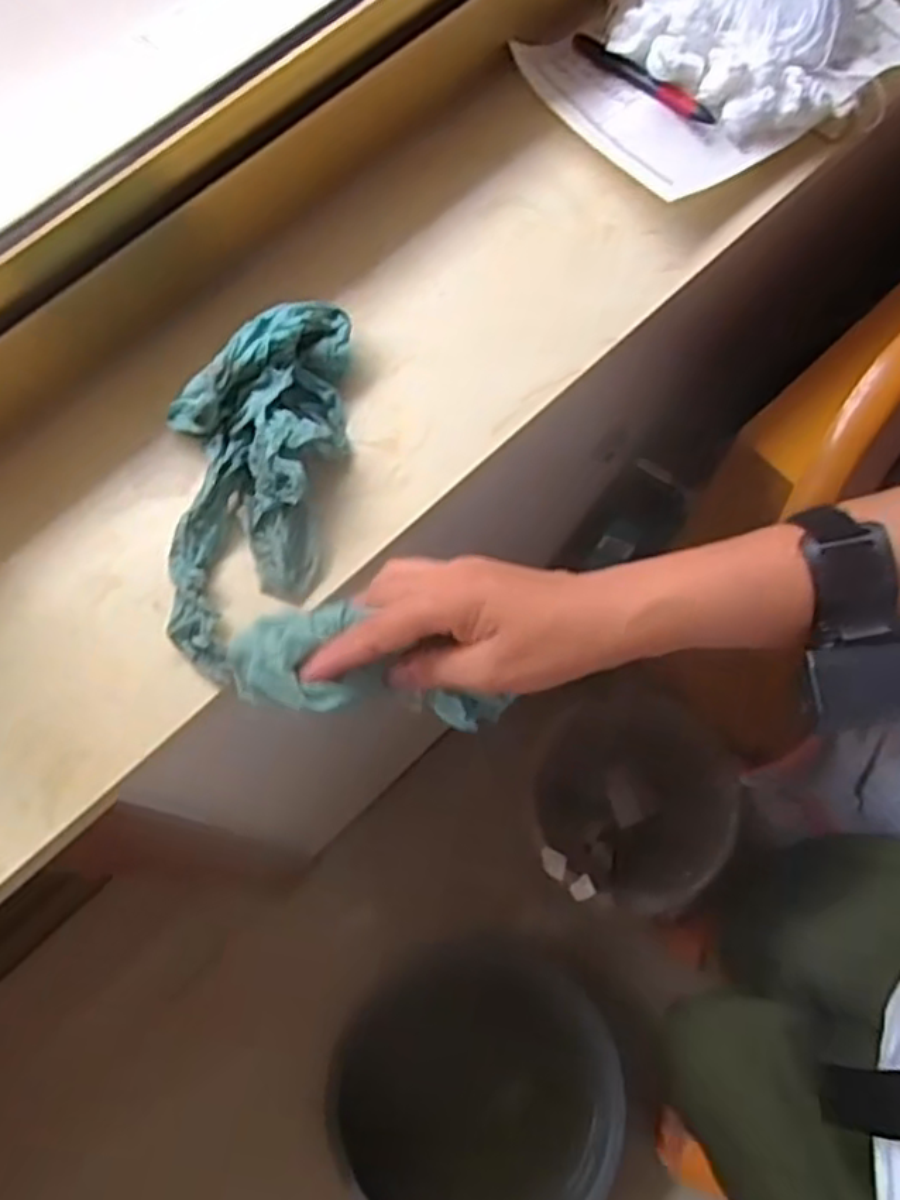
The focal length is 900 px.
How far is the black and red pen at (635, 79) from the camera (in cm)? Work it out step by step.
Edges: (572, 39), (715, 122)
Actual size across the line of sight ≈ 11.7 cm
Size in pixels = √((715 - 572)² + (122 - 39)²) = 165 px
Depth = focal length · actual size / size in pixels = 900 · 11.7 / 165 = 63.8 cm
